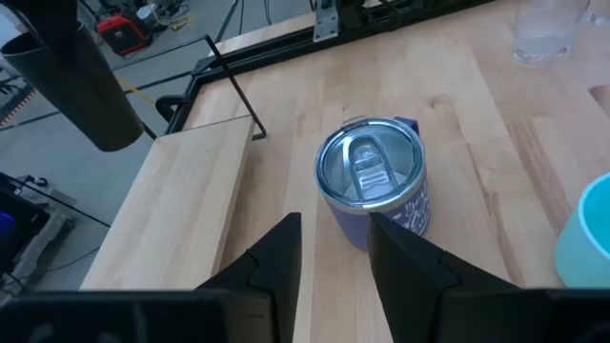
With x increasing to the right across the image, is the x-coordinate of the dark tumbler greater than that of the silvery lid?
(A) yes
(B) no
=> B
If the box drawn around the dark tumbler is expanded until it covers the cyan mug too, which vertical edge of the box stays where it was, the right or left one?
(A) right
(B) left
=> B
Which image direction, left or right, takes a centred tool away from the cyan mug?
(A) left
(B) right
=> A
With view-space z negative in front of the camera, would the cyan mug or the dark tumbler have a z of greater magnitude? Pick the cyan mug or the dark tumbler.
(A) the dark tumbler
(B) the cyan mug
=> A
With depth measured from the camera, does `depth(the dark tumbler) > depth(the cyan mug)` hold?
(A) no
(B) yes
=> B
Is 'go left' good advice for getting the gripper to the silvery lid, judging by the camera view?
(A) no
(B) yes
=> A
